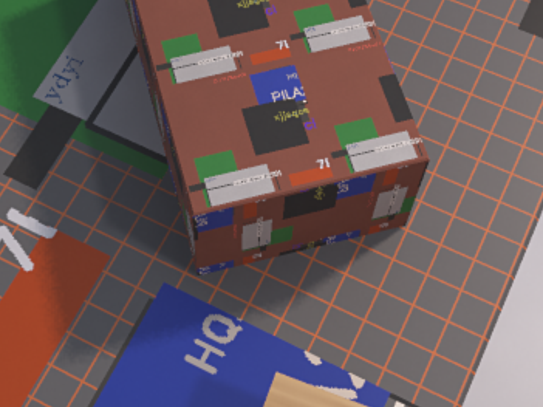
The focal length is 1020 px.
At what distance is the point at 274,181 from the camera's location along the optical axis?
1.296 feet

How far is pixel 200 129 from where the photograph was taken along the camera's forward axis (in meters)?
0.404

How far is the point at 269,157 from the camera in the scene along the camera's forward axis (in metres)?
0.399

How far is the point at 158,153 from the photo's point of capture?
47.1 cm

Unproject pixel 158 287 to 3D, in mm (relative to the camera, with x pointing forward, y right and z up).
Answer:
(443, -49, -36)

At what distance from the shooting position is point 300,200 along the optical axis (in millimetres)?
403

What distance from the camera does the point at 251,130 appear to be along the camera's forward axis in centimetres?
40.4

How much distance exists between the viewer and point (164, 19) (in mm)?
426

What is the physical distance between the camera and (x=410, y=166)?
0.403 metres

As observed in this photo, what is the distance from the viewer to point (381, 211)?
0.436 metres

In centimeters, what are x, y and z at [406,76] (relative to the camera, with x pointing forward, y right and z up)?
(49.3, 6.4, 6.1)
